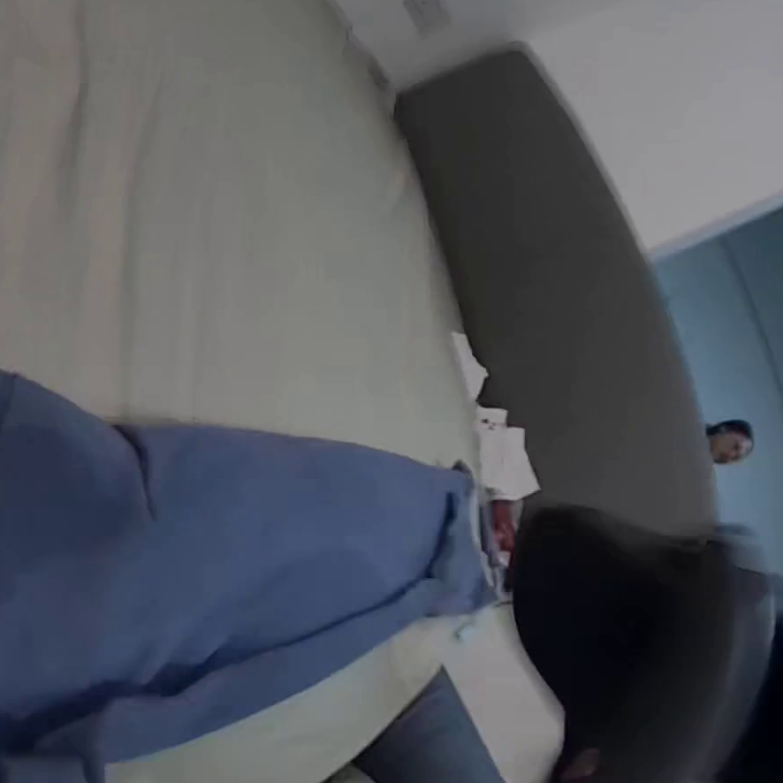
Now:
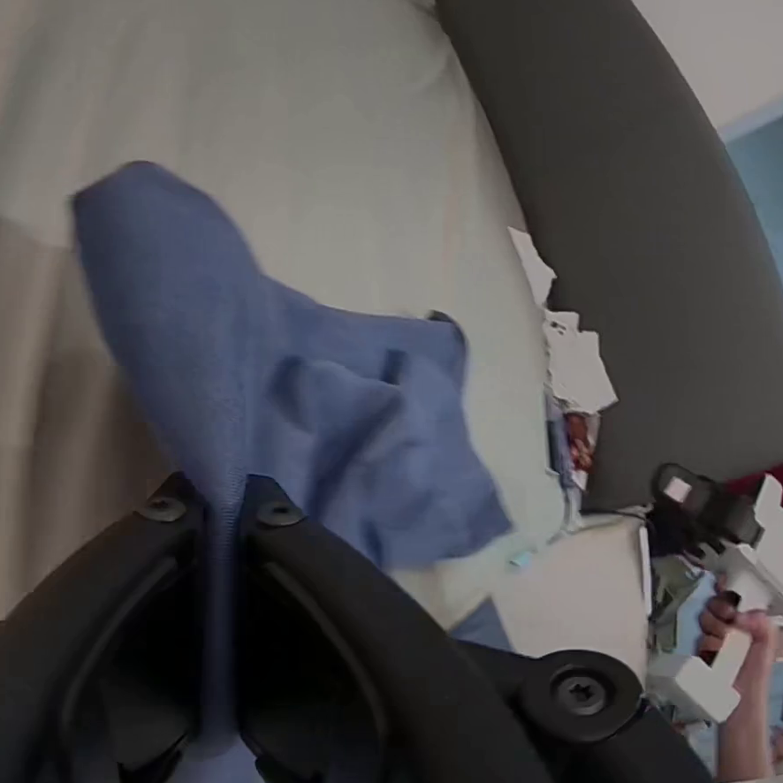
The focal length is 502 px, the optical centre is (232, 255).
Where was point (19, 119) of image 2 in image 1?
[170, 299]
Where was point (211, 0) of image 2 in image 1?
[271, 140]
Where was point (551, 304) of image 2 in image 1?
[482, 400]
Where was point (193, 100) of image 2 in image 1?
[272, 258]
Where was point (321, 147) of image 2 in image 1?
[345, 288]
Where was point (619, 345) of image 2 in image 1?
[543, 440]
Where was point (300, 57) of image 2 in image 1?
[326, 193]
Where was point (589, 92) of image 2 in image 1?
[532, 210]
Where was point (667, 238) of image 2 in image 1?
[591, 349]
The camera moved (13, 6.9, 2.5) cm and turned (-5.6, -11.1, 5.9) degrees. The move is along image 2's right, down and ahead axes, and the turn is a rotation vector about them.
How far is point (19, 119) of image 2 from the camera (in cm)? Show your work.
Match in image 1: (170, 299)
Lens distortion: too large to triangulate
Estimated depth ≈ 24.1 cm
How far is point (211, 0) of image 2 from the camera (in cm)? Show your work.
Match in image 1: (271, 140)
Lens distortion: too large to triangulate
Estimated depth ≈ 41.8 cm
